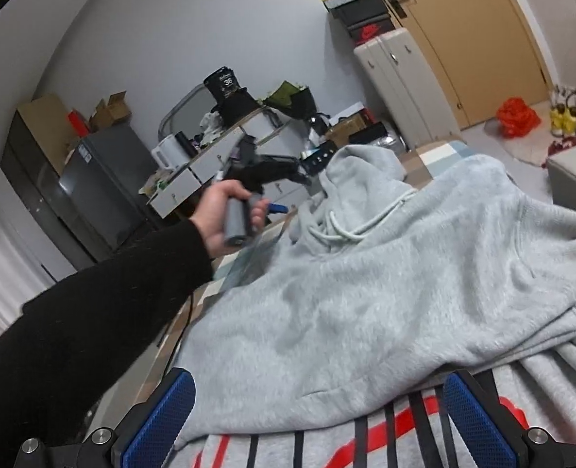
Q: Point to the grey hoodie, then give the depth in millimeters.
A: (385,277), 245 millimeters
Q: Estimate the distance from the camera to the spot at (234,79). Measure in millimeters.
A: 1323 millimeters.
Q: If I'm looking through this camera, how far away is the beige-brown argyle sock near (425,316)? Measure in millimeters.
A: This image doesn't seem to have a beige-brown argyle sock in it.
